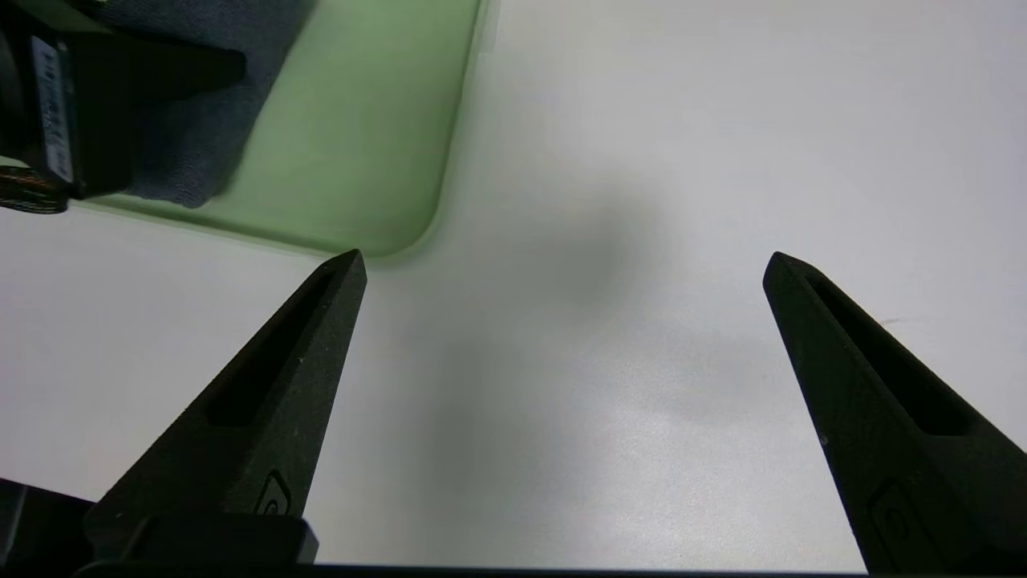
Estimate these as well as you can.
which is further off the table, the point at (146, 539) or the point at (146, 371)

It's the point at (146, 539).

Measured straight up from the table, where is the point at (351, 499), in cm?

Its height is 0.0 cm.

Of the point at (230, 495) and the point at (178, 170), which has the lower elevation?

The point at (178, 170) is lower.

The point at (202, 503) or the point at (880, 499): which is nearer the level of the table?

It's the point at (880, 499).

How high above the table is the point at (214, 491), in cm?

It's 18.0 cm up.

